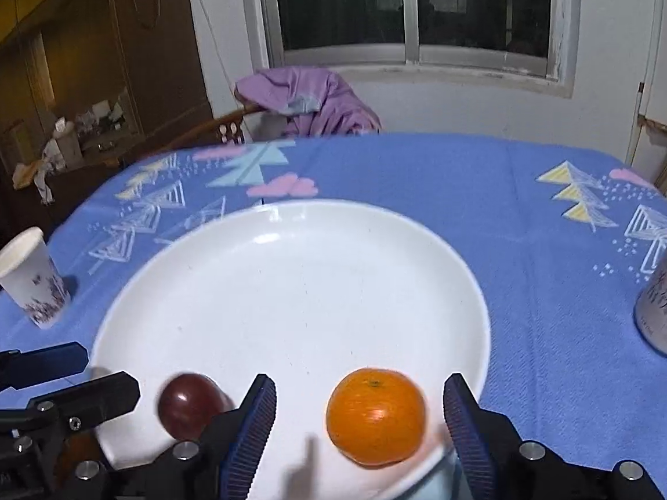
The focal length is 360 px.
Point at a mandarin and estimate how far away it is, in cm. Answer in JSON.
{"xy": [376, 412], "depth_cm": 14.5}
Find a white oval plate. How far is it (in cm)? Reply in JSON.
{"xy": [305, 294], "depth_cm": 26.0}
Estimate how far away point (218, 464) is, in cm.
7.1
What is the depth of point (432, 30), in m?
1.03
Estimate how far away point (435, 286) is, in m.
0.24
